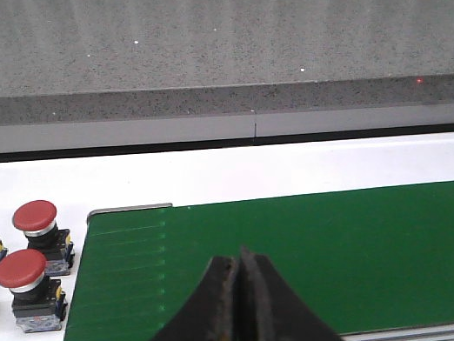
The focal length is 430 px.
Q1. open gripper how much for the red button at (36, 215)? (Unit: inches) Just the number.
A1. 1.4

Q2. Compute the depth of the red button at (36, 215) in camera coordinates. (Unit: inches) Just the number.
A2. 15.3

